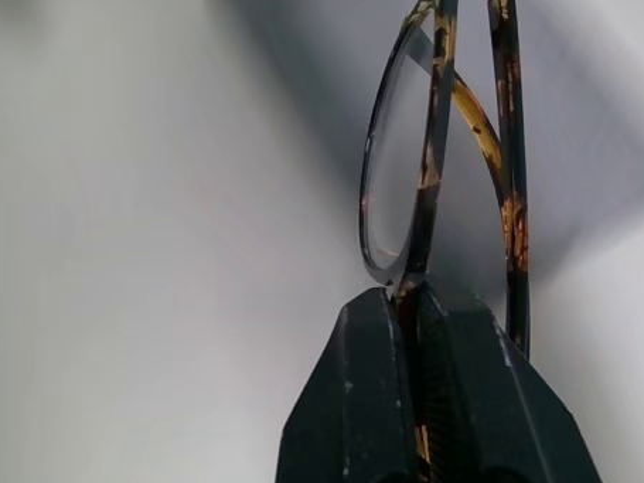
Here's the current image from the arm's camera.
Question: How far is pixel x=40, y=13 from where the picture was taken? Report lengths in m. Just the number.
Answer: 0.207

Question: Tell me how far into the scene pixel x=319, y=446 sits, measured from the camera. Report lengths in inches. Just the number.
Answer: 2.4

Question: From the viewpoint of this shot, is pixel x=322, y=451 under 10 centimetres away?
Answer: yes

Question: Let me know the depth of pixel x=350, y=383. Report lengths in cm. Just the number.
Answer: 6.7

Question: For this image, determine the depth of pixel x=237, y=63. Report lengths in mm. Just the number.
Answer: 220

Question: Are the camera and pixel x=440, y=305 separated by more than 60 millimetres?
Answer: yes

